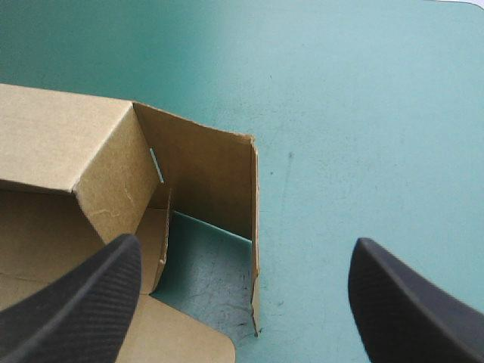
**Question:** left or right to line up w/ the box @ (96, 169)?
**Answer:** Left.

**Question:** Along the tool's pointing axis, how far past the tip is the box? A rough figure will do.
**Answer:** 16 cm.

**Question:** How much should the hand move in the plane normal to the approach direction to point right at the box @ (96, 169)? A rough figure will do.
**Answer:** 11 cm to the left / 3 cm down.

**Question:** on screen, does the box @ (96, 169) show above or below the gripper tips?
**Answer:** Above.

